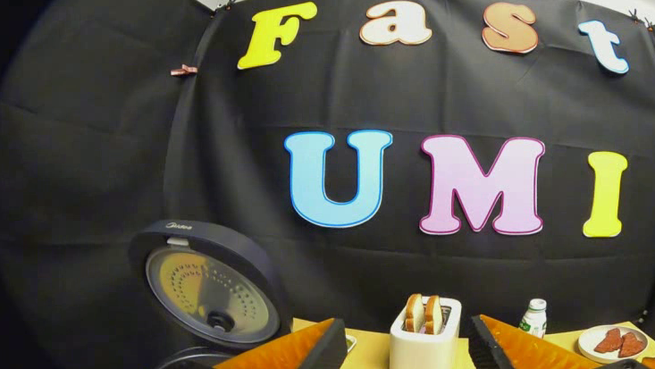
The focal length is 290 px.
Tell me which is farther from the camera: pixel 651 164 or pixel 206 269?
pixel 651 164

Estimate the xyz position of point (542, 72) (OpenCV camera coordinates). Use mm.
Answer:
(625, -406, 623)

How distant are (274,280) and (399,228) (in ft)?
1.753

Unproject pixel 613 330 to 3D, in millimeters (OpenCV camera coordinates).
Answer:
(729, 473, 373)

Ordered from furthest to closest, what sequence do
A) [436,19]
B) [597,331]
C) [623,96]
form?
[436,19] → [623,96] → [597,331]

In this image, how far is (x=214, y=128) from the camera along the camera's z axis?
988 millimetres

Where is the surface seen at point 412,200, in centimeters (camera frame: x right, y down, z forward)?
(23.9, 5.2, 78.1)

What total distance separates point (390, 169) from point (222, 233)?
591 millimetres

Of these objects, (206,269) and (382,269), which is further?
(382,269)

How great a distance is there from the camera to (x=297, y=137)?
0.902 m

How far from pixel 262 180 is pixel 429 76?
0.650 metres

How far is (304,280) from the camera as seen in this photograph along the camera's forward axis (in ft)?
2.863

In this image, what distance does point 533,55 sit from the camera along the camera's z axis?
638 mm

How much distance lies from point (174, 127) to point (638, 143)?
5.284 feet

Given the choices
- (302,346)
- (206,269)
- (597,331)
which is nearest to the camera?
(302,346)

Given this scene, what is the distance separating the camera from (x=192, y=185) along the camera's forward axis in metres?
1.007

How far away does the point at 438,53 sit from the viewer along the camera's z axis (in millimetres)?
774

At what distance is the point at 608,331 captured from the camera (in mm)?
376

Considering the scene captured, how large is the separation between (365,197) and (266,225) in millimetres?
342

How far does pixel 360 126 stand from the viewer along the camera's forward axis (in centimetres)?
85.3

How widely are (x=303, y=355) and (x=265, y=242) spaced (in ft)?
2.744

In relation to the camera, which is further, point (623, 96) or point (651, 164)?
point (623, 96)

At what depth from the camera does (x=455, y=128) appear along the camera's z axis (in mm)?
741
